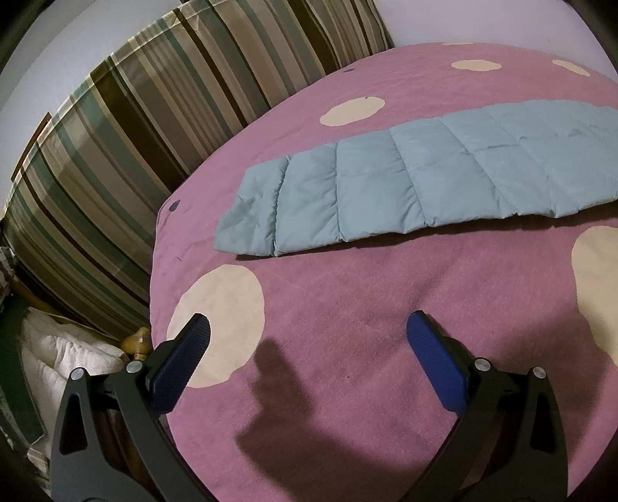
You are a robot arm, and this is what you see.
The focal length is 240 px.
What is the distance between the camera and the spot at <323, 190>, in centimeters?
17.5 cm or so.
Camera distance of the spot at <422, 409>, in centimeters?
I'd estimate 7.5 cm.
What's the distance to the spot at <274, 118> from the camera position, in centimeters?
Close to 46.7 cm.
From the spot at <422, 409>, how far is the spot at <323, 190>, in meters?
That's roughly 0.154 m.
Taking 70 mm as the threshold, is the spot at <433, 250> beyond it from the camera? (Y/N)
Y.
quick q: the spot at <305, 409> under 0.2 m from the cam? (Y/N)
Y.
